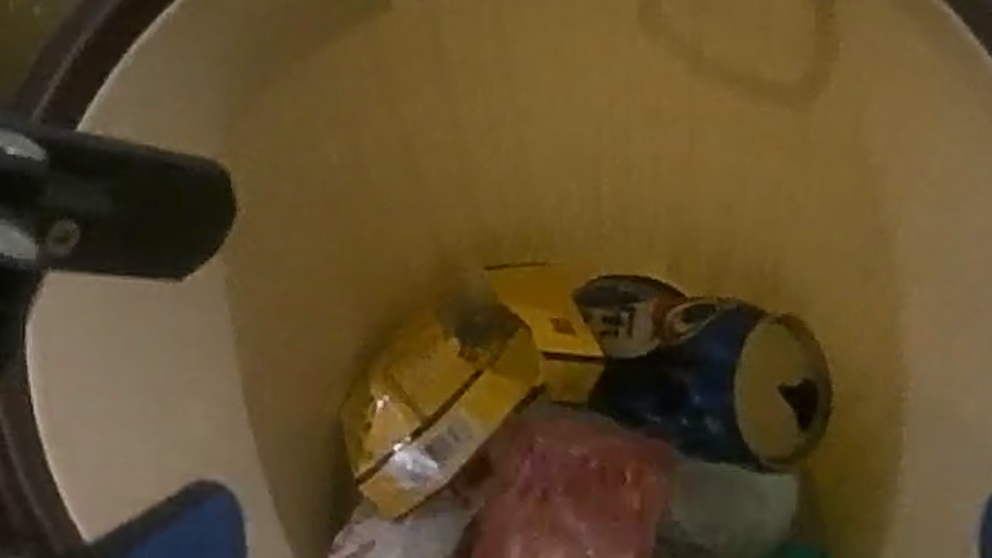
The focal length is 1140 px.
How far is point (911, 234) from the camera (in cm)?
32.3
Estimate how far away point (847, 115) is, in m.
0.33
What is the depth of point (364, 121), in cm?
35.6
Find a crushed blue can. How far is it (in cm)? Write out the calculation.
Pixel: (737, 382)
Edges: (638, 353), (828, 415)
Size in the image = sqrt((828 - 638)**2 + (415 - 353)**2) = 200 px
Actual size ~ 7.4 cm
Distance = focal length * actual size / size in the image = 1140 * 7.4 / 200 = 42.2 cm
